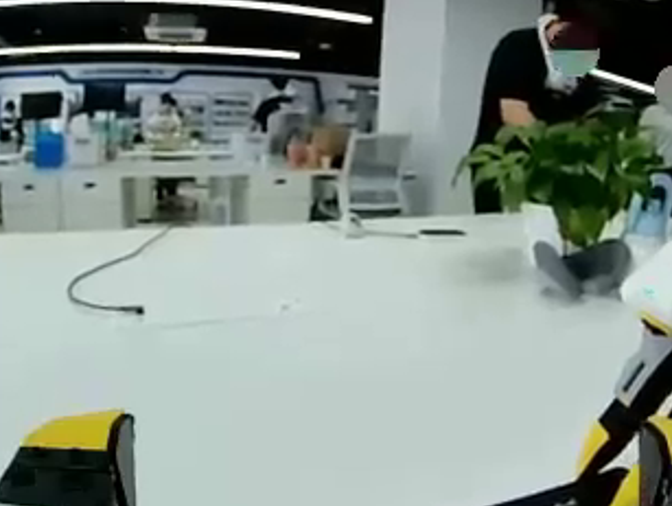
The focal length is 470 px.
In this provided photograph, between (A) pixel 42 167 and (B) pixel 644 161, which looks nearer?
(B) pixel 644 161

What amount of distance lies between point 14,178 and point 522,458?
8.812 feet

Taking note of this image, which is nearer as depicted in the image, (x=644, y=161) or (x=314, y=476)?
(x=314, y=476)

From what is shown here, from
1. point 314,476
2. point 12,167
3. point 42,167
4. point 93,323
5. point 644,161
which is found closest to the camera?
point 314,476

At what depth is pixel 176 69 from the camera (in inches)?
181.99

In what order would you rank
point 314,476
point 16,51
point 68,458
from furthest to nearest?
point 16,51
point 314,476
point 68,458

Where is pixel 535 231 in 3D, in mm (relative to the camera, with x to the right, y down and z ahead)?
(349, -33, 761)

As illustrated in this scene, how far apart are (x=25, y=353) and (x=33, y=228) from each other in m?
2.184

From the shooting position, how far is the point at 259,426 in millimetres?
366

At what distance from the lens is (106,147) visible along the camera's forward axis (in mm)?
2954

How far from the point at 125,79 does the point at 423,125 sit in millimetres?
3443

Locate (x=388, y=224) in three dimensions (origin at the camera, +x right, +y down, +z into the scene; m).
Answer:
(0.138, -0.074, 1.211)

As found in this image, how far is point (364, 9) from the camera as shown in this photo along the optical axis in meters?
4.402

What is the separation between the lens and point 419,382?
442 millimetres

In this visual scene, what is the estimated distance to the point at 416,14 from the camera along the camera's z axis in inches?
123.66

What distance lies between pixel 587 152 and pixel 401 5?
10.533ft

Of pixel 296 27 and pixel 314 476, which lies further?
pixel 296 27

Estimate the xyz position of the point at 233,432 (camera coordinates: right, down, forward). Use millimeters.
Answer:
(-87, 148, 355)

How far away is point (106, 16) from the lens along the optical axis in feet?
13.804

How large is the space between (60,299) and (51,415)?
0.990 feet

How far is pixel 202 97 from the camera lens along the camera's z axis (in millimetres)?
4634

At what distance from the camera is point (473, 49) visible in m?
2.926

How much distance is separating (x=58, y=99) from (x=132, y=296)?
4619 mm
